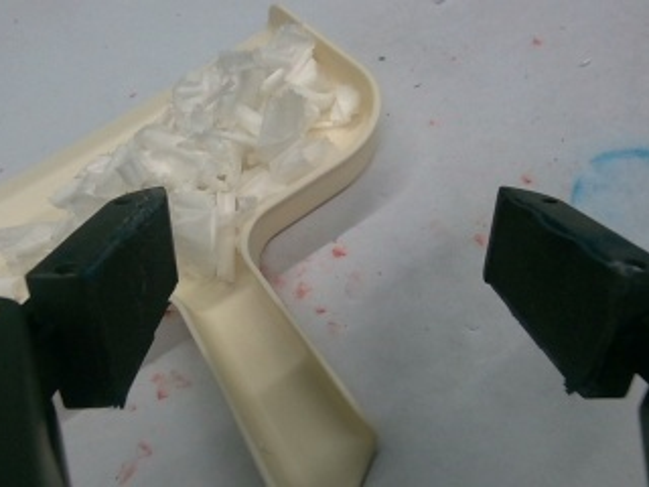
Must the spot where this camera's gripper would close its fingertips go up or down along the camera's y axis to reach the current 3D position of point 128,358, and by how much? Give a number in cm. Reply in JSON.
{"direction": "down", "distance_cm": 2.6}

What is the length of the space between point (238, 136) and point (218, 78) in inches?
0.99

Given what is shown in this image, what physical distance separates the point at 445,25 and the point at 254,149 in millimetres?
113

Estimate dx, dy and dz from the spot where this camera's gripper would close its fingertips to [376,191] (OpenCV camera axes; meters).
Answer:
(0.018, -0.014, 0.052)

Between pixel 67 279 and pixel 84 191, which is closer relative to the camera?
pixel 67 279

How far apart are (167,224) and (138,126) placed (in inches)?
4.64

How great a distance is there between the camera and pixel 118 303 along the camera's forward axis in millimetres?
76

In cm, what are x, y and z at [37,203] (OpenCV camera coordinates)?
(-12.1, -1.7, 18.0)

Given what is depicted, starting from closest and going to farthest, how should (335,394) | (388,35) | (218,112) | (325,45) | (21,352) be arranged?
(21,352)
(335,394)
(218,112)
(325,45)
(388,35)

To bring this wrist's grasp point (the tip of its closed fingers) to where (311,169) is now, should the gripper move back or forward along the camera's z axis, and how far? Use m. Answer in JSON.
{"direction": "forward", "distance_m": 0.039}

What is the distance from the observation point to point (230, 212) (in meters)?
0.144

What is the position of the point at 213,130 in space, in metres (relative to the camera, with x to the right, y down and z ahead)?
(-0.038, -0.039, 0.150)

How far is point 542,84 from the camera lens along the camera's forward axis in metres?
0.174

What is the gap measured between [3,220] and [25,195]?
1.3 cm

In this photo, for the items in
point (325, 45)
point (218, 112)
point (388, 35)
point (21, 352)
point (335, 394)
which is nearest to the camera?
point (21, 352)

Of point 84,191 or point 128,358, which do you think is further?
point 84,191

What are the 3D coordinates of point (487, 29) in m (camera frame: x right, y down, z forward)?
(0.071, -0.093, 0.193)

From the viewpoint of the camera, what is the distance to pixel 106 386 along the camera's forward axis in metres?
0.072

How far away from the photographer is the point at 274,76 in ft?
0.531

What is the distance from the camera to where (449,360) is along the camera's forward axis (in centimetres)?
12.8

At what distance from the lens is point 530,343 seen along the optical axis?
12.7 centimetres

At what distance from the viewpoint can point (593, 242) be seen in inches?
2.98

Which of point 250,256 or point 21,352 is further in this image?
point 250,256

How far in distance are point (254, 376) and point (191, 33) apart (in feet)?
0.596

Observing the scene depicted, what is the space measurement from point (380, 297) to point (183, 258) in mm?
68

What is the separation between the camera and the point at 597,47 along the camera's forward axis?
17.9cm

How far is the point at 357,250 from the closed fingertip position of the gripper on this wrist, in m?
0.043
